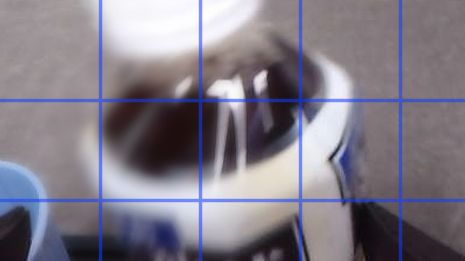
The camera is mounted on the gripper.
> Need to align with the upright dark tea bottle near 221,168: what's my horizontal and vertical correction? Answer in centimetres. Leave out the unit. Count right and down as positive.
[+0.4, -2.6]
